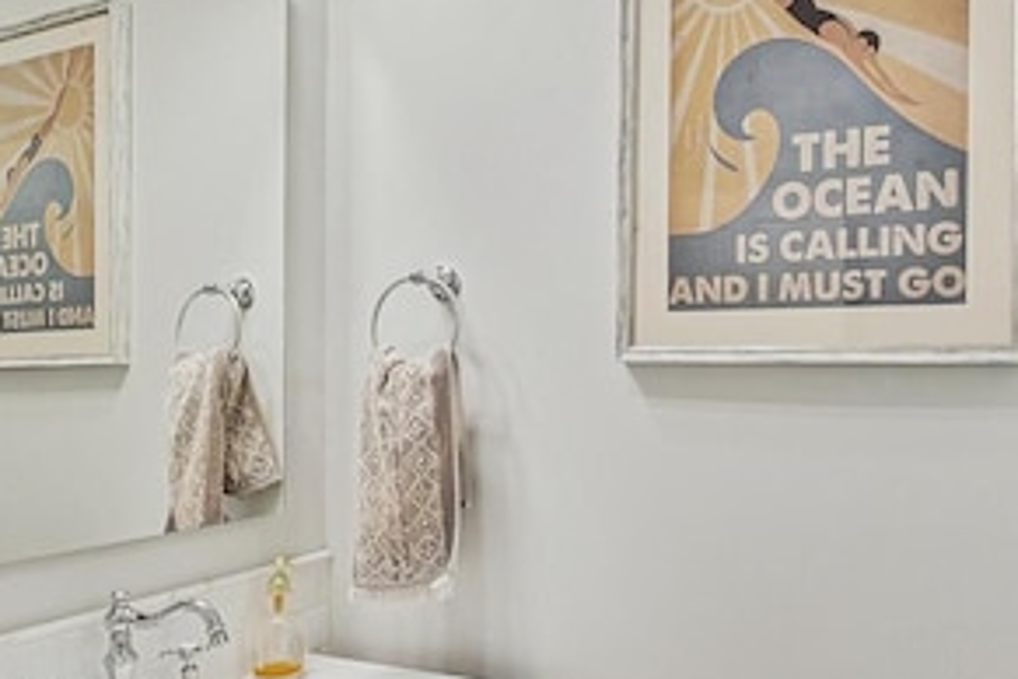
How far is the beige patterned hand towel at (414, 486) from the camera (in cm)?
145.4
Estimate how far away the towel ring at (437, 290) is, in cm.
155.8
